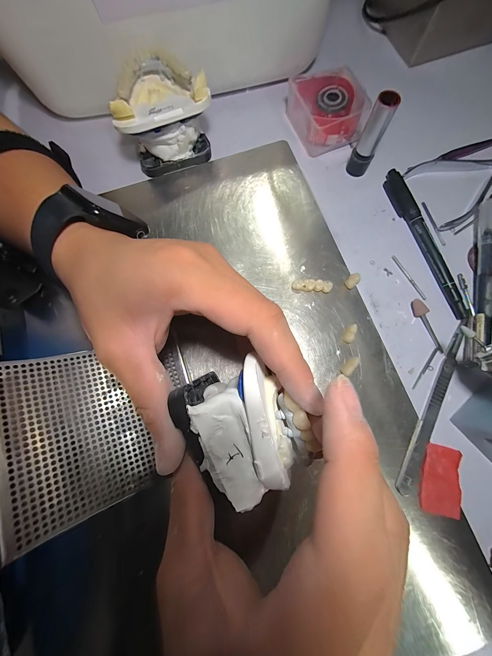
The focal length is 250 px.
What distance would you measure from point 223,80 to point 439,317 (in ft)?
0.967

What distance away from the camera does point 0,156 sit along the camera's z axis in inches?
6.20

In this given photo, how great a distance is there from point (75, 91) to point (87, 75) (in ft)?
0.074

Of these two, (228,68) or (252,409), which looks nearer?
(252,409)

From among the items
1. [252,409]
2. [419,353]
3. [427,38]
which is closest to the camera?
[252,409]

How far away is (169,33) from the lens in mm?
197

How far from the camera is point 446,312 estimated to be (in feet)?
0.655

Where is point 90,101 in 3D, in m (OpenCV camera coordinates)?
(-0.148, -0.214, 0.235)

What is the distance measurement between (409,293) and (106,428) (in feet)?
0.813

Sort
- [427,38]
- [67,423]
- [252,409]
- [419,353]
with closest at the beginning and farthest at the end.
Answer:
[252,409] → [67,423] → [419,353] → [427,38]

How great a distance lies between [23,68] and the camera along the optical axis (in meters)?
0.210

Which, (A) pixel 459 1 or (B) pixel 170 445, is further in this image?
(A) pixel 459 1

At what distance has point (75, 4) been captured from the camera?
0.168 m

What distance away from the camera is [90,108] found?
0.242 m

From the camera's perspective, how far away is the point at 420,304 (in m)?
0.196

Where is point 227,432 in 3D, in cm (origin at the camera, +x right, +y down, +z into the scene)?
(-0.9, 4.9, 11.7)

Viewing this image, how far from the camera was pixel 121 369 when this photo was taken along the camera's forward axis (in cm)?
12.1

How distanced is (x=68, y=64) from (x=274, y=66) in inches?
7.16

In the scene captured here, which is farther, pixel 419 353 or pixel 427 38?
pixel 427 38

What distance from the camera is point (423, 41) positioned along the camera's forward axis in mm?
239

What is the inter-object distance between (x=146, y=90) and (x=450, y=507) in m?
0.393

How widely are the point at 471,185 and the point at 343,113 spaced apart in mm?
136

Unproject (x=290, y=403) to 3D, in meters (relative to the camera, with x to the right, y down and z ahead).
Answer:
(0.020, 0.035, 0.113)
